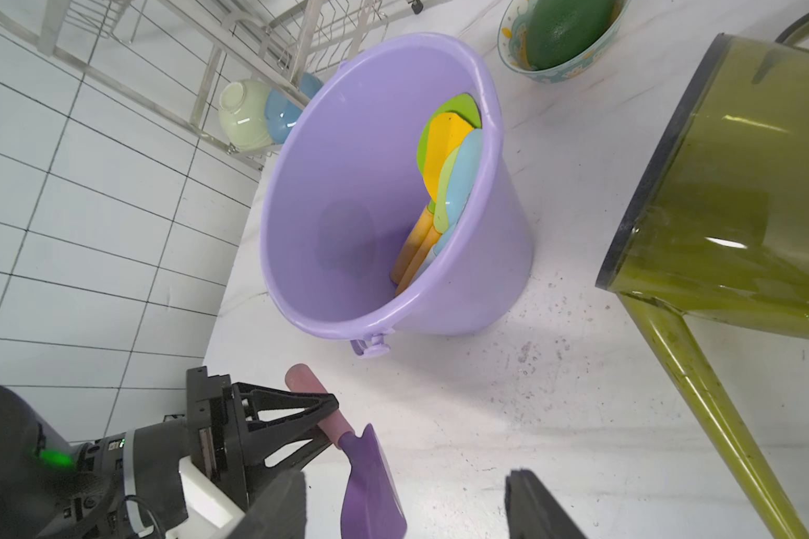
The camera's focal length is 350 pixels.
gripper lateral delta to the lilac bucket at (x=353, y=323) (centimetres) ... left by 3.4
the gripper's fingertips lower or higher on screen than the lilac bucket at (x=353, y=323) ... lower
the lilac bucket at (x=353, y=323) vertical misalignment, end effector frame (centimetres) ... down by 2.5
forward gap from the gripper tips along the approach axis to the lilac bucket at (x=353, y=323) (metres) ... 0.119
